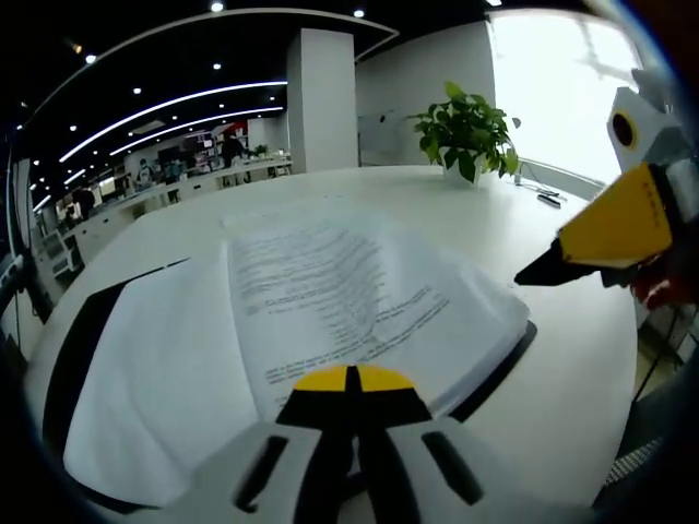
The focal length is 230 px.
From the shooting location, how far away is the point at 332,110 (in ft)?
7.907

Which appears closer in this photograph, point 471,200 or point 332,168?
point 471,200

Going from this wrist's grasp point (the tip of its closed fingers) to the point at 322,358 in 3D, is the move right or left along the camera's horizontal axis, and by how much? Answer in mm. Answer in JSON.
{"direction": "left", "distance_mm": 20}

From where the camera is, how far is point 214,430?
0.256ft

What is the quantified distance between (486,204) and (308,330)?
0.514 m

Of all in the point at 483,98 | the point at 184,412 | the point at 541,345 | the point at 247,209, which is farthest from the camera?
the point at 483,98

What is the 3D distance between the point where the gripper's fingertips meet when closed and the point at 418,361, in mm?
34

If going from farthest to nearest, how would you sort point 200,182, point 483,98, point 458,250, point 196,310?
1. point 200,182
2. point 483,98
3. point 458,250
4. point 196,310

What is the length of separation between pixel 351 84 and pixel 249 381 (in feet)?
10.620

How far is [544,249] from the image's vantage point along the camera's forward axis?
262 millimetres

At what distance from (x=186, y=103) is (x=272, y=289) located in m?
6.597

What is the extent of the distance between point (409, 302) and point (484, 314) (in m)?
0.057

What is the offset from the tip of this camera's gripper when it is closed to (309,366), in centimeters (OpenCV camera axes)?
(-2.8, 0.1, 0.4)

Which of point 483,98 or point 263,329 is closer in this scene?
point 263,329

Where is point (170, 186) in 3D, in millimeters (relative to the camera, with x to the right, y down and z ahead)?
(-2044, -854, 1895)

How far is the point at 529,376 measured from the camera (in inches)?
4.10

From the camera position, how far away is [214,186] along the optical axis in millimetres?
1866

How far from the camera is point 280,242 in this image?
10.56 inches

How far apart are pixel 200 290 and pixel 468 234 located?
0.350 m

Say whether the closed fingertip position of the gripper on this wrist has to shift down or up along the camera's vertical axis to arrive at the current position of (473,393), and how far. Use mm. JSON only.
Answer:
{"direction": "down", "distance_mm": 18}

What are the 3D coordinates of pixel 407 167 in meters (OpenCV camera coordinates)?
(0.299, -0.504, 1.133)

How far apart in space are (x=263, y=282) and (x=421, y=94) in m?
3.145

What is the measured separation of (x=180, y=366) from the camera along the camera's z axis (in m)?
0.112

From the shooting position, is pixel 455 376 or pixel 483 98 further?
pixel 483 98

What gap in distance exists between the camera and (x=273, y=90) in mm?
4684

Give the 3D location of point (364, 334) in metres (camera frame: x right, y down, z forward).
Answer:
(0.008, 0.046, 0.139)

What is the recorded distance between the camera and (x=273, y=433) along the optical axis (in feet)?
0.178
